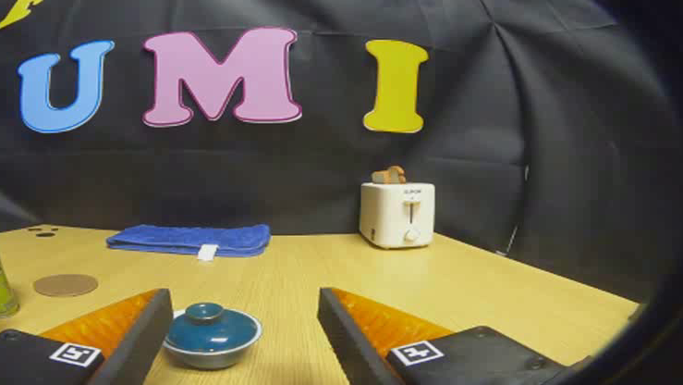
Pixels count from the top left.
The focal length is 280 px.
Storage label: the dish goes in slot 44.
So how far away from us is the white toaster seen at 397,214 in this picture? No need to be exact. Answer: About 543 mm
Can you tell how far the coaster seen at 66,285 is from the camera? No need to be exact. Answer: About 204 mm
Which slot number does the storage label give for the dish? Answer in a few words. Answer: Slot 44
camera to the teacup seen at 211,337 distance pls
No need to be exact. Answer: About 139 mm
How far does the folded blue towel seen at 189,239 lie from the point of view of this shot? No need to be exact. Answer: About 507 mm
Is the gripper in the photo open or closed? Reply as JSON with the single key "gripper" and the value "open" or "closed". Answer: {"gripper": "open"}
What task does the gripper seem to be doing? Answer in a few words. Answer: Reaching for the small lidded dish
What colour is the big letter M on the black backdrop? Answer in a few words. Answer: Pink
